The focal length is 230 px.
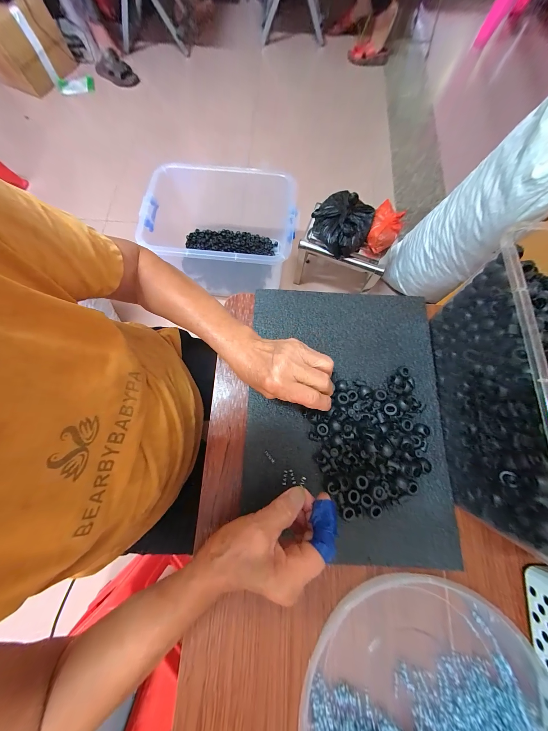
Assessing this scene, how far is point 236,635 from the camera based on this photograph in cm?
24.9

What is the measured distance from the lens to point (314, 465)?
27.8 centimetres

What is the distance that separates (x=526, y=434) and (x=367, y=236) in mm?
719

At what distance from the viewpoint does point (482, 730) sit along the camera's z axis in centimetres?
21.8

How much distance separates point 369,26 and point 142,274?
216.4cm

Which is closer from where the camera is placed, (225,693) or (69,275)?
(69,275)

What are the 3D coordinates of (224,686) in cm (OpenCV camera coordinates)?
(-5.1, 33.2, 23.8)

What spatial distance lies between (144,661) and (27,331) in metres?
0.287

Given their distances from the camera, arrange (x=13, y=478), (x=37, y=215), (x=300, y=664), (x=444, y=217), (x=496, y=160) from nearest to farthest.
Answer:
1. (x=13, y=478)
2. (x=37, y=215)
3. (x=300, y=664)
4. (x=496, y=160)
5. (x=444, y=217)

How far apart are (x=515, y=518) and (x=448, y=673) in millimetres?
181

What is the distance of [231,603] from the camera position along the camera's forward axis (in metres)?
0.261

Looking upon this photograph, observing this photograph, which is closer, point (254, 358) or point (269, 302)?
point (254, 358)

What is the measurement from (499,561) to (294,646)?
0.834 feet

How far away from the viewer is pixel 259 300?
1.105 feet

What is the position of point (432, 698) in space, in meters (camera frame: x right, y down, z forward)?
(0.158, 0.332, 0.231)

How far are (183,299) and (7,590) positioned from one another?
28.5 cm

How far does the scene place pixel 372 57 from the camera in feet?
4.684

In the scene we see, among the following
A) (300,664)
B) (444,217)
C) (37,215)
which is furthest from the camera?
(444,217)

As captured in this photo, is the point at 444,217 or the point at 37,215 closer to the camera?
the point at 37,215

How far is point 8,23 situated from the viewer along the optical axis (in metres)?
1.104

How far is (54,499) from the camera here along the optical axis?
19.5 cm

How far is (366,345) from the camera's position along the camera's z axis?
325mm

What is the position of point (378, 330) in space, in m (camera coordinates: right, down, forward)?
(0.150, -0.050, 0.330)
